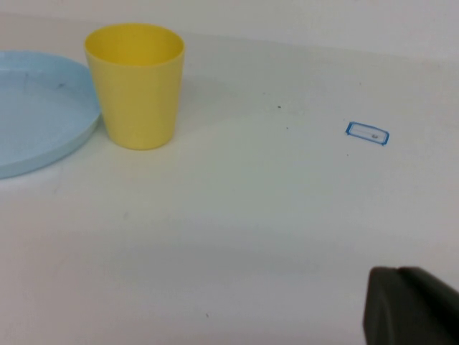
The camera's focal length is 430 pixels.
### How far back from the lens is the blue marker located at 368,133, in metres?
About 0.418 m.

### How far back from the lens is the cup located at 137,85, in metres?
About 0.325 m.

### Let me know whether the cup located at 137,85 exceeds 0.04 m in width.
Yes.

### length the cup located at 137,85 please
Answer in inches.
About 4.2 in.

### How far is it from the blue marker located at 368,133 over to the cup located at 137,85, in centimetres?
About 22.5 cm.

